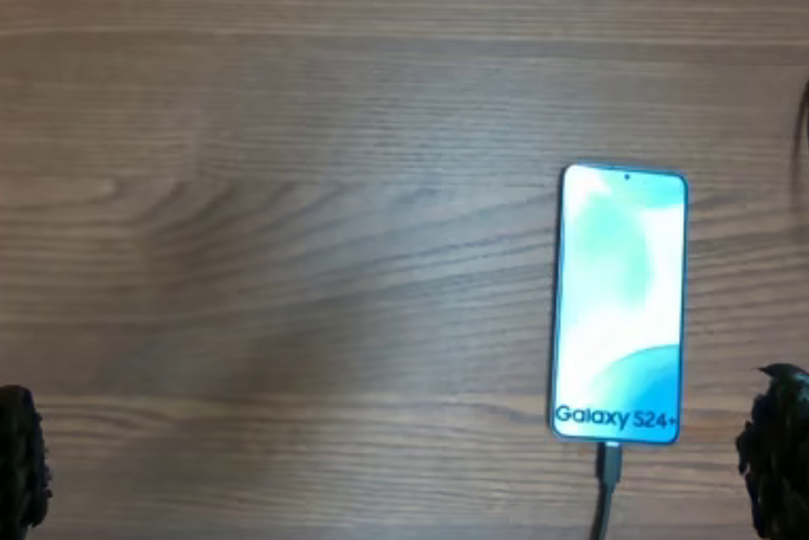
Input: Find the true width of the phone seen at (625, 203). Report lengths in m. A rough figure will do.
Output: 0.07 m
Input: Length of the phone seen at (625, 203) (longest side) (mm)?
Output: 158 mm
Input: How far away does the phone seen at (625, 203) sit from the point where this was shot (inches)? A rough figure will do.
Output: 16 in
